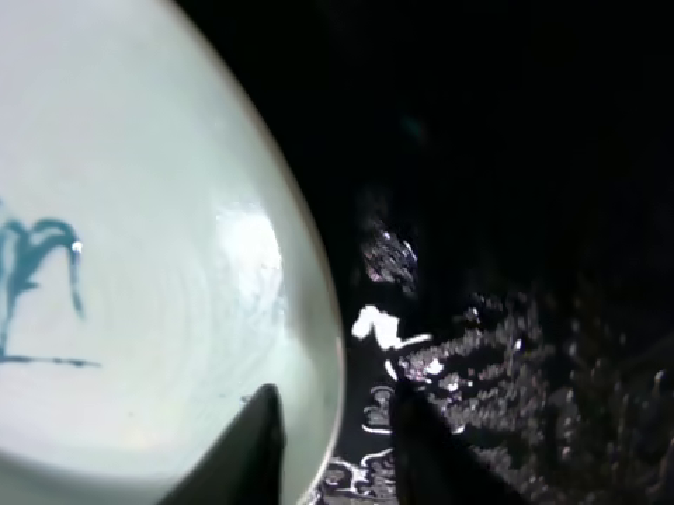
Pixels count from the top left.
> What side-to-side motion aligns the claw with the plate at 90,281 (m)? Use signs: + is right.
-0.052
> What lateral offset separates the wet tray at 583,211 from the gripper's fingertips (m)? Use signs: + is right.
+0.046
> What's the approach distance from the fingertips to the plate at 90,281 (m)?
0.018
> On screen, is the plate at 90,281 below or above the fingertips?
above
